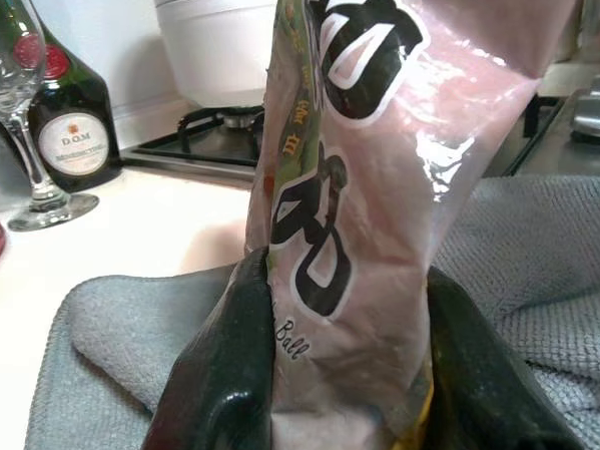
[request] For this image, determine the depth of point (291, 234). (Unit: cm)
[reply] 7.2
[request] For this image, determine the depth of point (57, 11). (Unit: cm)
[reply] 42.8
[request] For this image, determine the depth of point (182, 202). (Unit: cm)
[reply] 31.5
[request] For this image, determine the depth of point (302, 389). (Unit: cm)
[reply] 6.1
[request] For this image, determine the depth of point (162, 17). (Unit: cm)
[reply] 37.8
